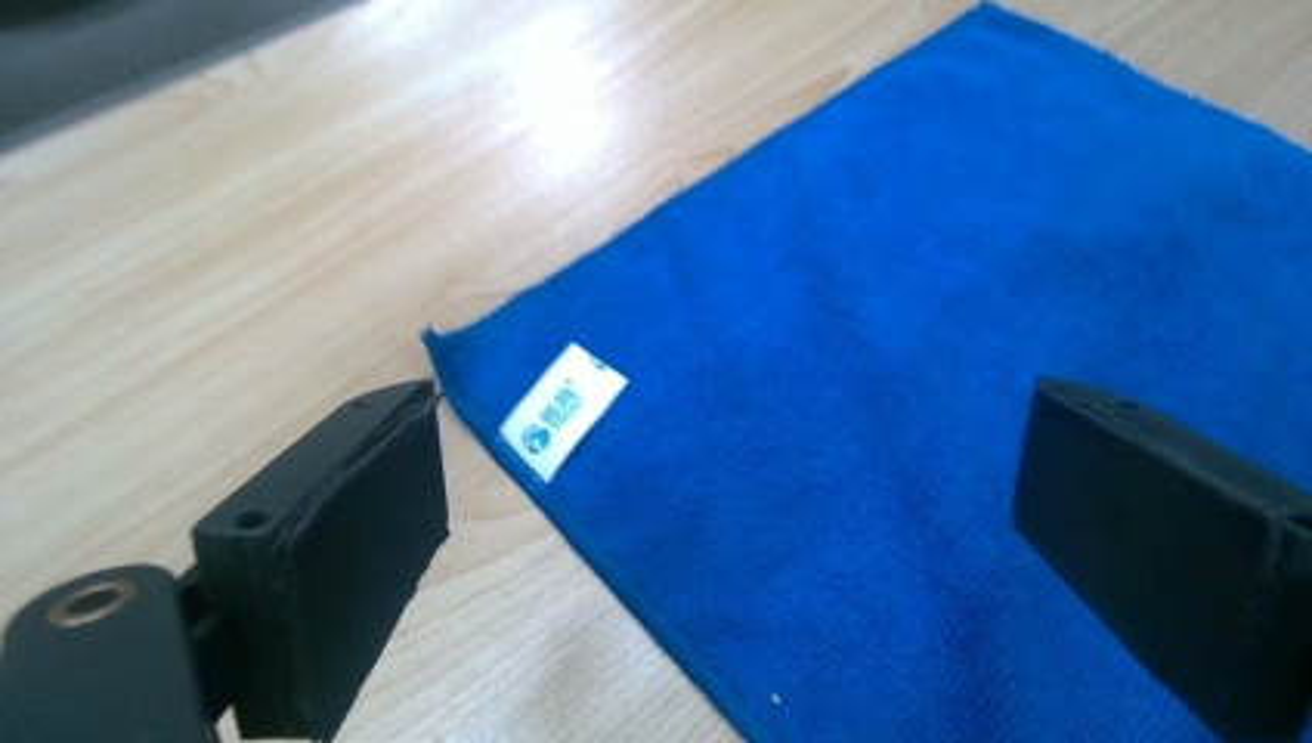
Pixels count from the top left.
[request] In the frame, is the small white label to the right or to the left of the blue cloth located at (1013, 221)?
[reply] Left
[request] Relative to the photo, should the blue cloth located at (1013, 221) be pushed down or up so it arrives at the small white label?
[reply] Down
